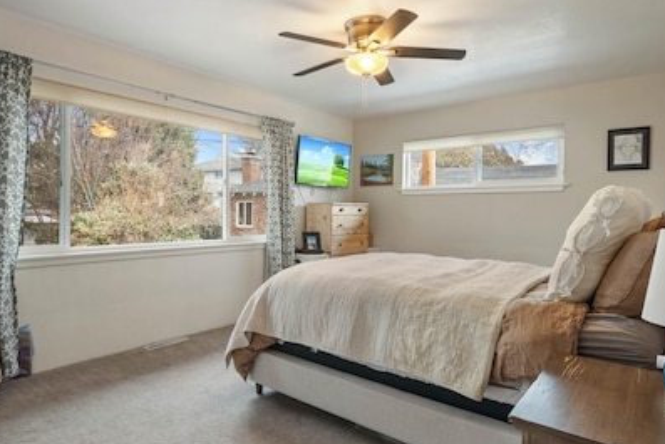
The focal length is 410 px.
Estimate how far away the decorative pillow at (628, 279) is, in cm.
170.7
